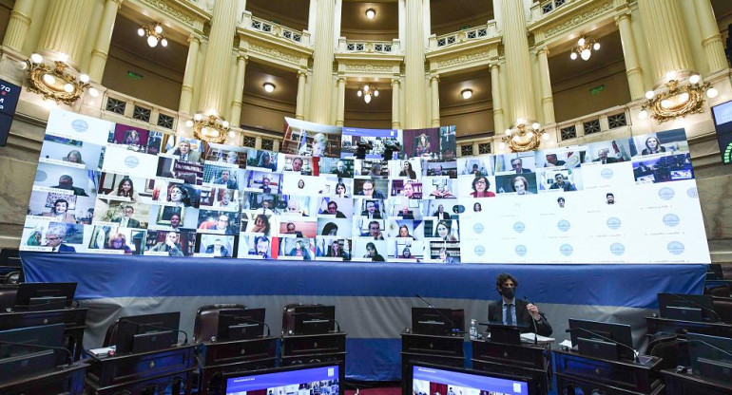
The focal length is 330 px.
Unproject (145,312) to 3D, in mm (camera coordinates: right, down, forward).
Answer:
(-3265, 1713, 4910)

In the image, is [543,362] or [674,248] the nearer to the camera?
[543,362]

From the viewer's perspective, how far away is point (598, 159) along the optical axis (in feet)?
21.5

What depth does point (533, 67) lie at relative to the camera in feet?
38.8

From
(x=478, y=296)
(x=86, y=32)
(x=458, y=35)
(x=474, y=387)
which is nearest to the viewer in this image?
(x=474, y=387)

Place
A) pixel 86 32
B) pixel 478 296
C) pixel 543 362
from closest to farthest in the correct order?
pixel 543 362, pixel 478 296, pixel 86 32

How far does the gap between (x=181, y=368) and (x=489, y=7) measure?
54.9 feet

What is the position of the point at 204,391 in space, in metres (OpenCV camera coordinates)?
(-1.59, 1.91, 3.26)

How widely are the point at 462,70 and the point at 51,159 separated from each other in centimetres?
1250

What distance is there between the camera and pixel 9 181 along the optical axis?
7.28 m

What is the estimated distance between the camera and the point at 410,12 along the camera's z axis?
44.2ft

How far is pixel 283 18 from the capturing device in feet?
50.8

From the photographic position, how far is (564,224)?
6520 mm

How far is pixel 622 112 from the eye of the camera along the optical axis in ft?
30.9

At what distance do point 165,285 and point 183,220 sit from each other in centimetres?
190

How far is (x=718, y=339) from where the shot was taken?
99.0 inches

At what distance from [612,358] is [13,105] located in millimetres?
11378

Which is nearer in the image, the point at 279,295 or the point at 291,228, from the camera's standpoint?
the point at 279,295

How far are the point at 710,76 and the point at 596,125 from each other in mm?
2494

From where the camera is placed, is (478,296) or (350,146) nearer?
(478,296)

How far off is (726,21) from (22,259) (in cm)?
1892

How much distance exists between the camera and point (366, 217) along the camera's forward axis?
7586mm

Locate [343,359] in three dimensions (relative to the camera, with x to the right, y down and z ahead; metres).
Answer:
(-0.28, 2.02, 4.12)
